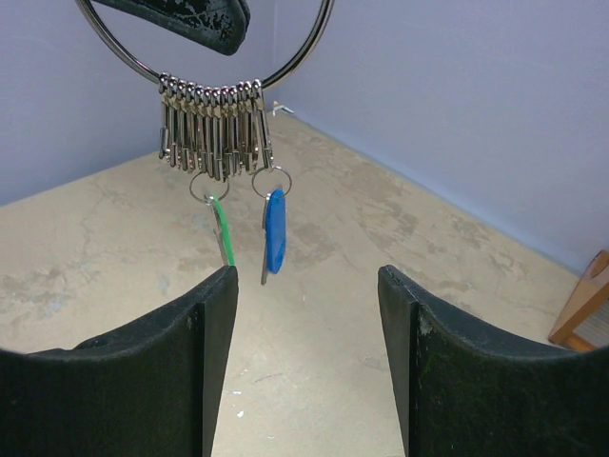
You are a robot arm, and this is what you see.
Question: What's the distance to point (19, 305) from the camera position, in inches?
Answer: Approximately 17.1 in.

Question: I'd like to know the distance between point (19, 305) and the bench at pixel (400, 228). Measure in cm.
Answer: Approximately 51.6 cm.

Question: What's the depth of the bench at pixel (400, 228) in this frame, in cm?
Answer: Approximately 58.8 cm.

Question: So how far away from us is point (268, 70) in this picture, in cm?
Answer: Approximately 84.7 cm.

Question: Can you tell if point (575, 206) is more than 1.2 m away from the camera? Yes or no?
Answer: No.

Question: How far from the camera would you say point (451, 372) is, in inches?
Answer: Approximately 2.9 in.

